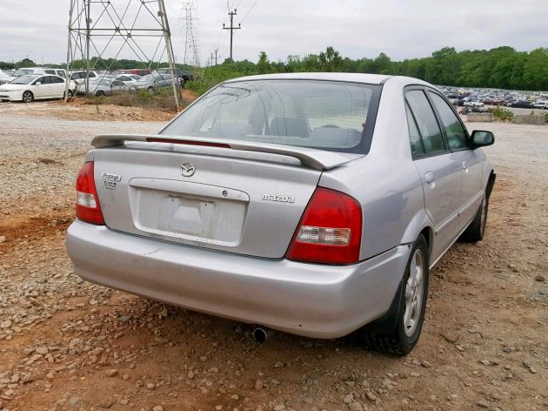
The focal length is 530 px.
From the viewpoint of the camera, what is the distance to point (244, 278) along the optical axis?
2.42m

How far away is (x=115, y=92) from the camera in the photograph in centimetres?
3174

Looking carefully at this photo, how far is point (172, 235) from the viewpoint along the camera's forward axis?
105 inches

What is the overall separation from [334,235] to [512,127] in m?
24.8

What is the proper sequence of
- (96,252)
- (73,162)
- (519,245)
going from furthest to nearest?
(73,162) → (519,245) → (96,252)

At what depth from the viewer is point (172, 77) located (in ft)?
84.6

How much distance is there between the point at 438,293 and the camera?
4126mm

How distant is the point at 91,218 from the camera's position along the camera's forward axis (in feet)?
9.73

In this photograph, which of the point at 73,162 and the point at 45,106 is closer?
the point at 73,162

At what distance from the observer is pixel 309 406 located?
103 inches

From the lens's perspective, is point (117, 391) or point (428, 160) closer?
point (117, 391)

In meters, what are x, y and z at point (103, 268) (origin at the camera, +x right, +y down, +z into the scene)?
(-0.91, 0.33, 2.84)

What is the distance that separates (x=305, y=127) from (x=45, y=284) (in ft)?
7.51

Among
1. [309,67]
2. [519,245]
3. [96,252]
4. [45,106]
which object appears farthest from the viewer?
[309,67]

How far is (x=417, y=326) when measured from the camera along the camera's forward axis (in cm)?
324

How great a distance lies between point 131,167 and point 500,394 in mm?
2255

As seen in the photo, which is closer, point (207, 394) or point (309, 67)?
point (207, 394)

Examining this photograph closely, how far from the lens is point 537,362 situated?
3103 mm

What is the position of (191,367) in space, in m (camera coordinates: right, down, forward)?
(-0.45, 0.88, 2.91)

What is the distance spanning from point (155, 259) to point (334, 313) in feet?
3.01

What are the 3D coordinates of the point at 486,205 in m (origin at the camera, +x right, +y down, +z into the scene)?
(2.24, 0.00, 5.62)

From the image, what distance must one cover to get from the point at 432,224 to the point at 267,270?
136cm

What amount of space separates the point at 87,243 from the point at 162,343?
2.48ft
